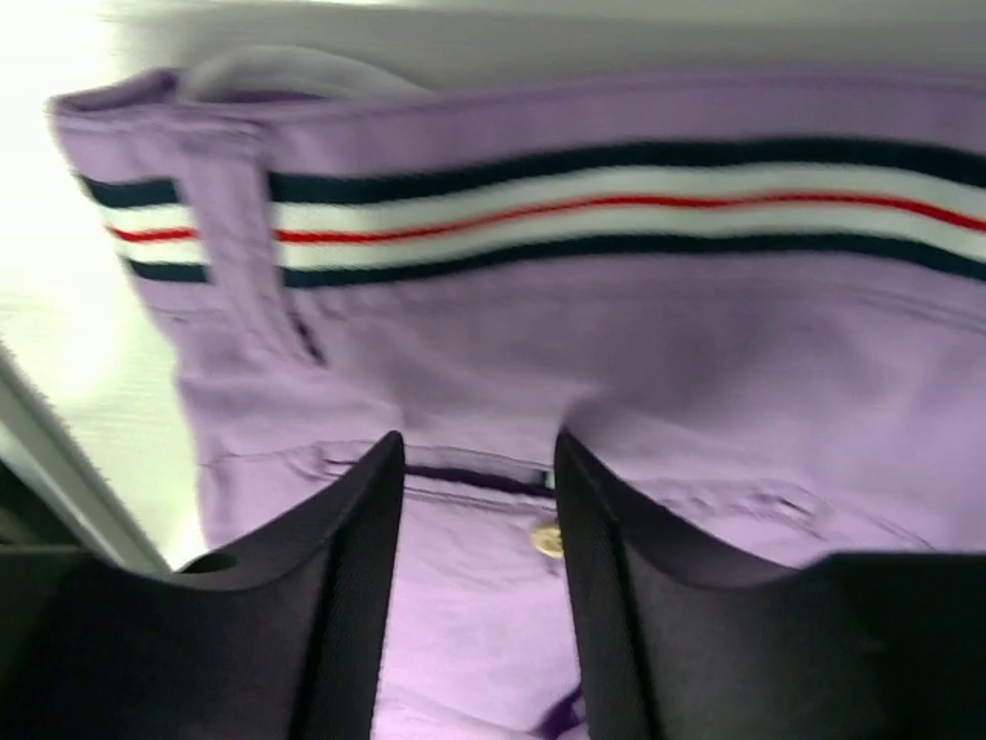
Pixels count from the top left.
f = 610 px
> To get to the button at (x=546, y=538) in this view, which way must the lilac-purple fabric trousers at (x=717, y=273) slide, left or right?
left
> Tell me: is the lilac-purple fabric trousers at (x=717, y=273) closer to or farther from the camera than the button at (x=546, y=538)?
closer
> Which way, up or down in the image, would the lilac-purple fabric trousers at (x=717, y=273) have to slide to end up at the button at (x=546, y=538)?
down
